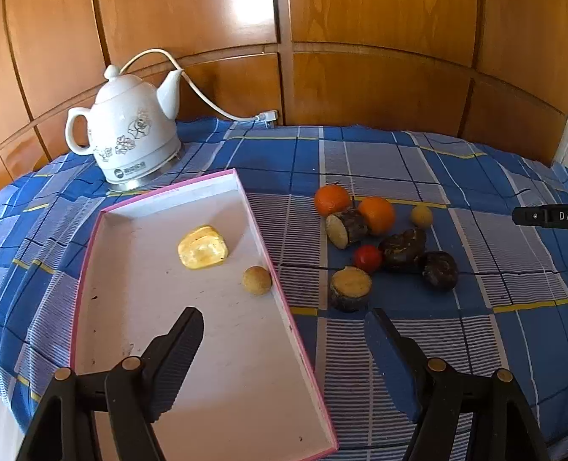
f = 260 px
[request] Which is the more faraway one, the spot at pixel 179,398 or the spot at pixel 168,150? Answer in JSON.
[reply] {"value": "spot at pixel 168,150"}
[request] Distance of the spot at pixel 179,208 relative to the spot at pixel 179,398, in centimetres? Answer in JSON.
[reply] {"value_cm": 22.4}
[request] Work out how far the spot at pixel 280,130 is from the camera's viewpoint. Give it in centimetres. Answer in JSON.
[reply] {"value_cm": 45.7}
